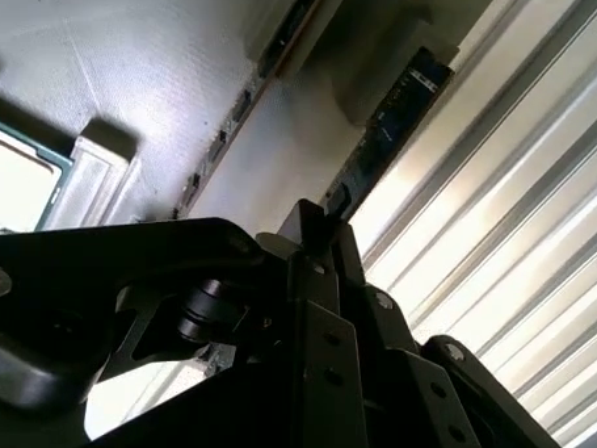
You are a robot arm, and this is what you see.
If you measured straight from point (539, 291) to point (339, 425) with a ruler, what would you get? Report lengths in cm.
about 18.8 cm

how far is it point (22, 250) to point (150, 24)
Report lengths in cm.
about 10.3 cm

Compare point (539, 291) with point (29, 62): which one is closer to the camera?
point (29, 62)

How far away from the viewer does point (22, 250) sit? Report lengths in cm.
about 8.0 cm

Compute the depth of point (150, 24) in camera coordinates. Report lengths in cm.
about 16.0 cm

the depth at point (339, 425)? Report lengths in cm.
about 7.1 cm

